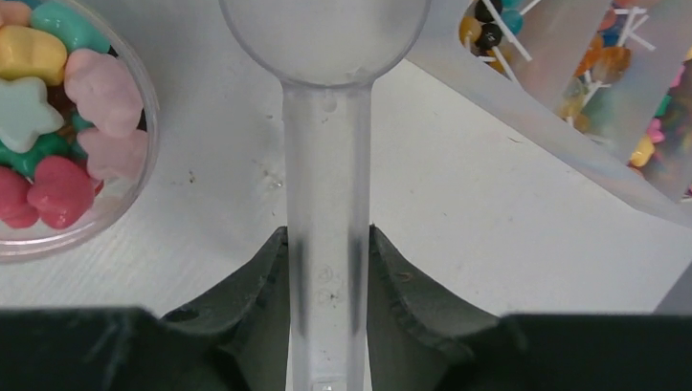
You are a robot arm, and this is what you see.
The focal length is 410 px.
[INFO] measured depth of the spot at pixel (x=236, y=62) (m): 0.186
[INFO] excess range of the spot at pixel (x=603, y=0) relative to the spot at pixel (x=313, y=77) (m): 0.092
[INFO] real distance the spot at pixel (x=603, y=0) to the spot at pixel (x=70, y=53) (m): 0.227
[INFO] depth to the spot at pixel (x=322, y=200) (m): 0.118
